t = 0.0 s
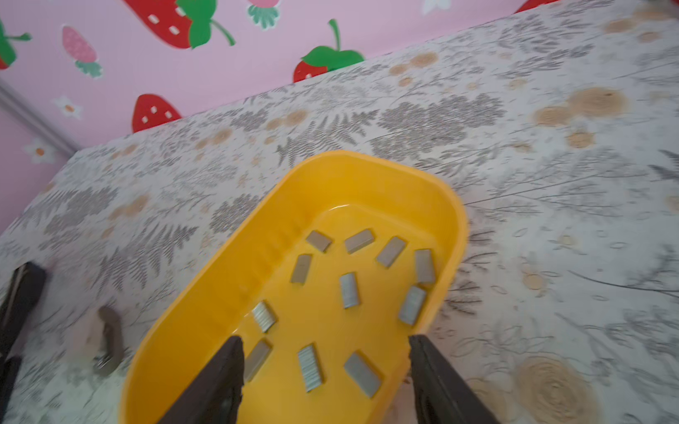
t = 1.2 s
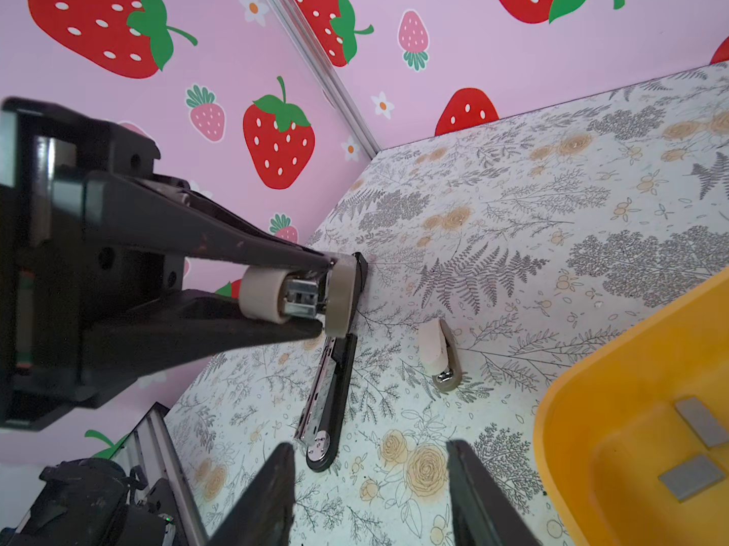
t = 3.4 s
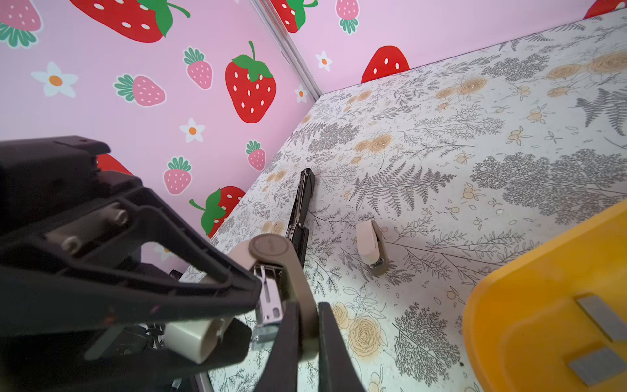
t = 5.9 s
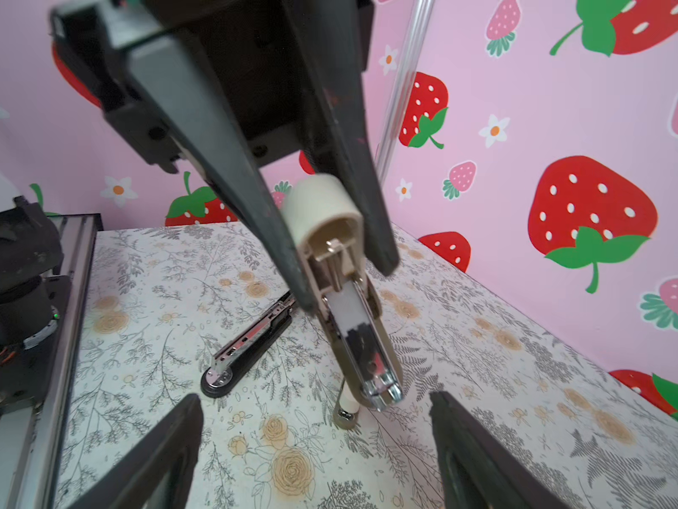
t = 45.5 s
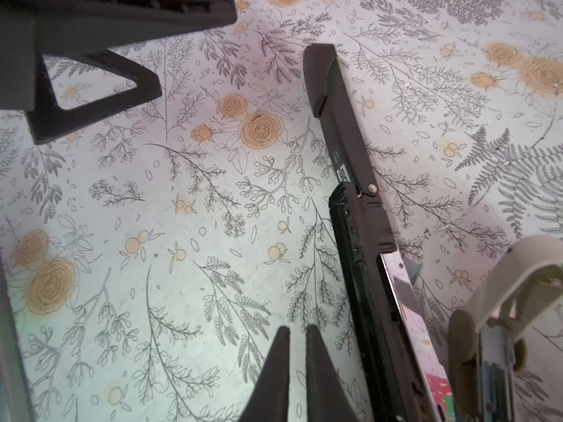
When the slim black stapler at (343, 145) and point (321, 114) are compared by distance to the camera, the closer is the slim black stapler at (343, 145).
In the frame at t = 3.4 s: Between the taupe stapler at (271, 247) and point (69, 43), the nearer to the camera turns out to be the taupe stapler at (271, 247).
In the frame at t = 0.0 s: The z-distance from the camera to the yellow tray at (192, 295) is 22.2 cm.
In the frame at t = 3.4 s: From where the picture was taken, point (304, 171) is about 48.1 cm away.
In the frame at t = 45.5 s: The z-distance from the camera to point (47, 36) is 6.3 cm.
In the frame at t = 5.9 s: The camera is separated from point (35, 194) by 48.7 cm.
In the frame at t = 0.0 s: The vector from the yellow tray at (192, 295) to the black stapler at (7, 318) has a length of 32.0 cm.
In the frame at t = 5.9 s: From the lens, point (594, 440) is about 38.8 cm away.
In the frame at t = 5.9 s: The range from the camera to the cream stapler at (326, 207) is 7.7 cm.
